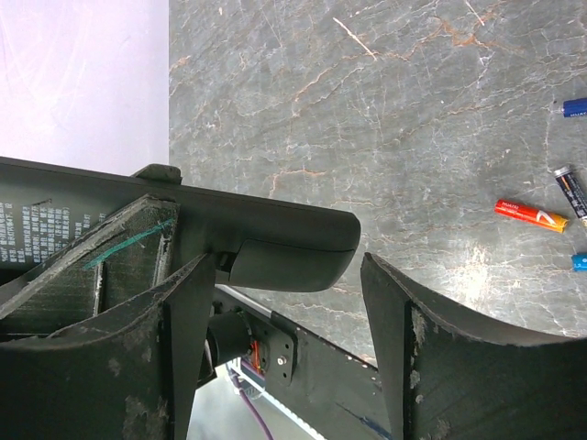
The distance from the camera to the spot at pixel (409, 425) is 94 mm.
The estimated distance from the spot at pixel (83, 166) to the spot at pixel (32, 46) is 181 mm.
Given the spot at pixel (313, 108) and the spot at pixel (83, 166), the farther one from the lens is the spot at pixel (83, 166).
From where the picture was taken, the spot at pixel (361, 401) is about 368 mm away.
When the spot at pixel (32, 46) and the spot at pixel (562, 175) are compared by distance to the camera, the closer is the spot at pixel (562, 175).
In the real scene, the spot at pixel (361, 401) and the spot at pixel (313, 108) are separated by 308 mm, point to point.
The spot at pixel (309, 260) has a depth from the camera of 164 mm.
